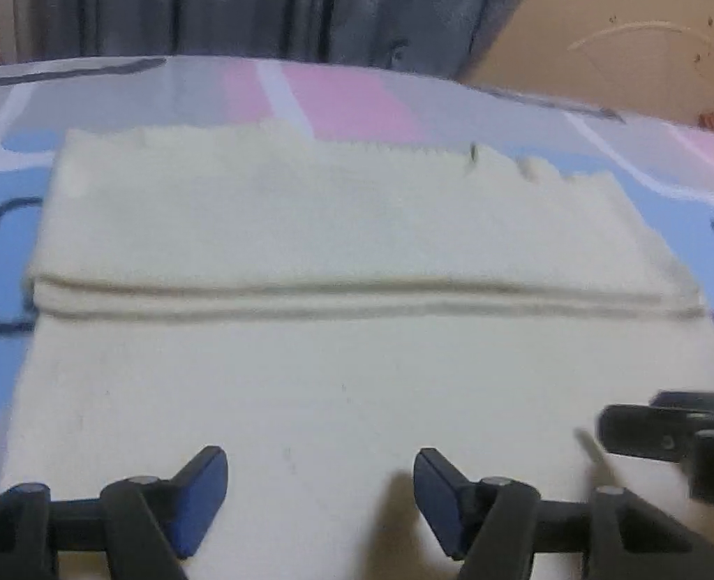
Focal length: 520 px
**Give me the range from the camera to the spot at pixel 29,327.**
0.182 m

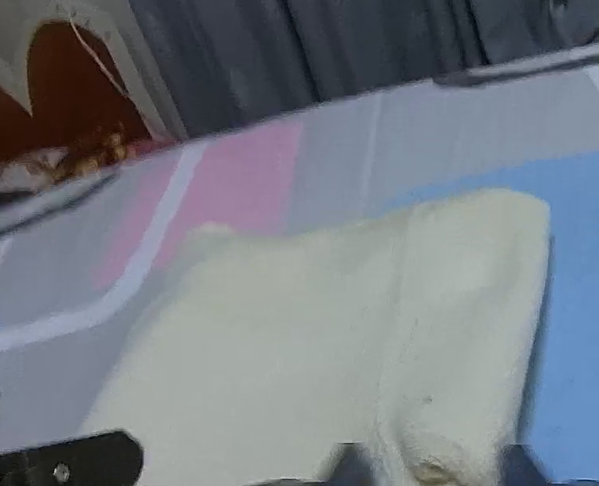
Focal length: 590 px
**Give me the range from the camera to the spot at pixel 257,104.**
1.364 m

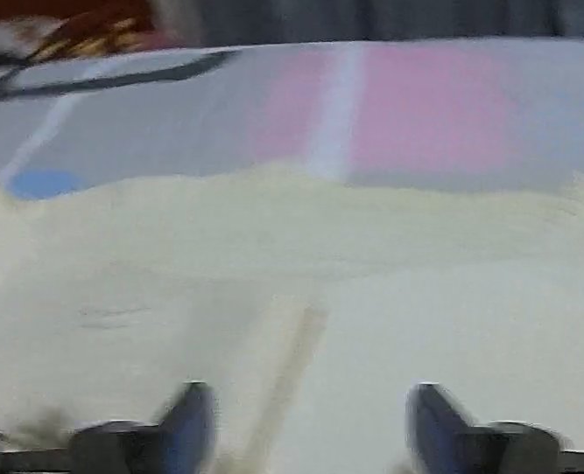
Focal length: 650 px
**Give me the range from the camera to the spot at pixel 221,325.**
0.269 m

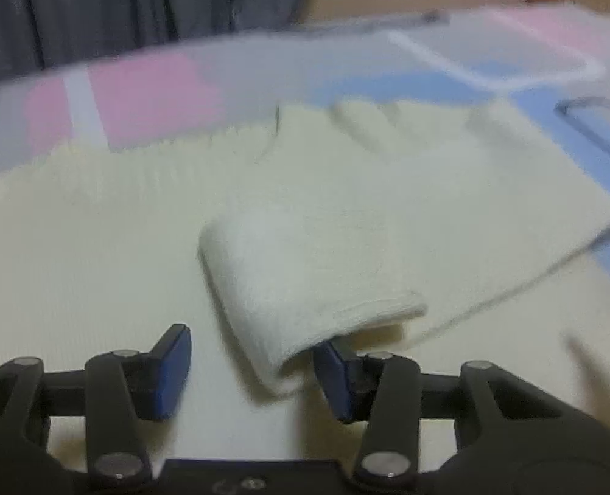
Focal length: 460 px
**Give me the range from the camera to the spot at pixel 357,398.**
0.108 m

